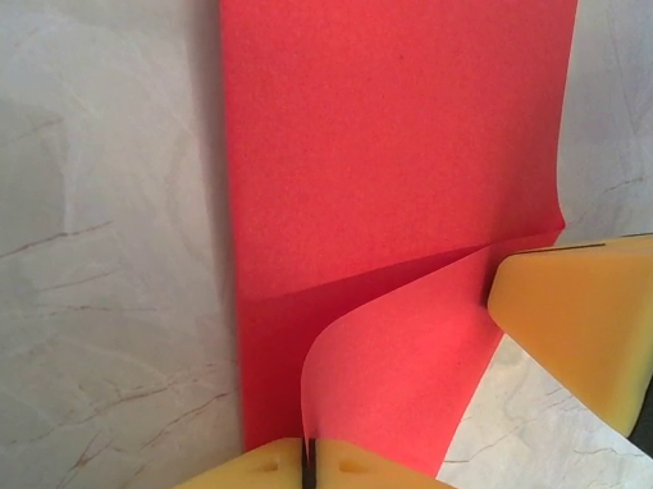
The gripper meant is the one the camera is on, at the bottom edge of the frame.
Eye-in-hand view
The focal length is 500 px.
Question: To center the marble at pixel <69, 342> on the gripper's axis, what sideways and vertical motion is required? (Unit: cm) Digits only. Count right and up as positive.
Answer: (-3.3, 3.4)

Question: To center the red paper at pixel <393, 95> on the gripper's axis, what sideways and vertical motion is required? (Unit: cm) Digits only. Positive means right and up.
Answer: (1.6, 6.2)

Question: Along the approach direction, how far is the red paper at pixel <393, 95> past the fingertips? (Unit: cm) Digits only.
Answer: 3.1

